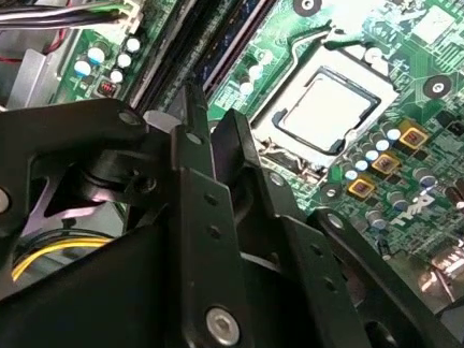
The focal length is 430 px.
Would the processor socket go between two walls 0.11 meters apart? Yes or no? Yes.
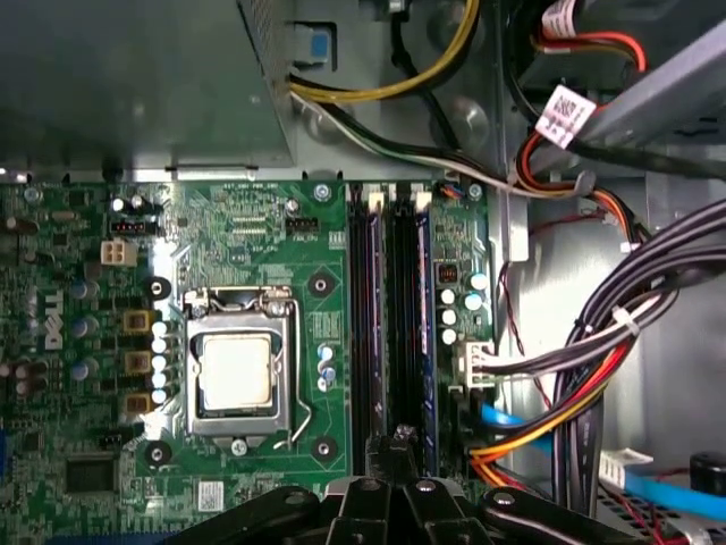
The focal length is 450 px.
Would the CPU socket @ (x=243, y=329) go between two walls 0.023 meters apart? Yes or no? No.
